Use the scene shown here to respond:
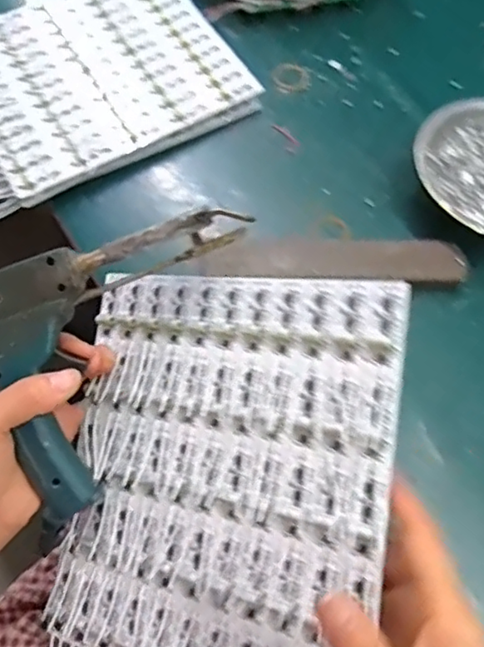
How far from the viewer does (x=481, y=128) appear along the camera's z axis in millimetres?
513

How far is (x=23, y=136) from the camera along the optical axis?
1.577ft

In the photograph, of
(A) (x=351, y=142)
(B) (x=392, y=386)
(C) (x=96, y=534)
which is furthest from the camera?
(A) (x=351, y=142)

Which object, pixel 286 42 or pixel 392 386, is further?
pixel 286 42

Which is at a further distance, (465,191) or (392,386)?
(465,191)

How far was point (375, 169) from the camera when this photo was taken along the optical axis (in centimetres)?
51.8

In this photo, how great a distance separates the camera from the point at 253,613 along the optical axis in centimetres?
31.3

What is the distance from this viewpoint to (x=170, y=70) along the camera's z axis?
1.712ft

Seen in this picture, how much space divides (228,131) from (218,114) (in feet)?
0.06

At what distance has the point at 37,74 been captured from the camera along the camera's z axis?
50.7cm

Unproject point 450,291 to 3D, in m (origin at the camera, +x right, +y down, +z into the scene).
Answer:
(0.162, -0.025, 0.480)

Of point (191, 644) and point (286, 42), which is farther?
point (286, 42)

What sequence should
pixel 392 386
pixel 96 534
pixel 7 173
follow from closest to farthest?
pixel 392 386 < pixel 96 534 < pixel 7 173

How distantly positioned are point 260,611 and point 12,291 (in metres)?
0.22

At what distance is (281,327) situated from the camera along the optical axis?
0.34m

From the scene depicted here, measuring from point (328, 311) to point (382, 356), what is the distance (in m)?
0.04

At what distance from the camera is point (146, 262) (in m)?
0.34

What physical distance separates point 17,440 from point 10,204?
217 millimetres

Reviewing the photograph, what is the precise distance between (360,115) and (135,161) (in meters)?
0.21

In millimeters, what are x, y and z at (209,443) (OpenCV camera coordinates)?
(-19, 68, 341)

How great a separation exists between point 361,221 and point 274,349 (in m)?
0.21

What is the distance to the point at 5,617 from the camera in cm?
45.2

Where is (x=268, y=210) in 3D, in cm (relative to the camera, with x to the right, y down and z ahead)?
(2.1, -9.6, 49.9)
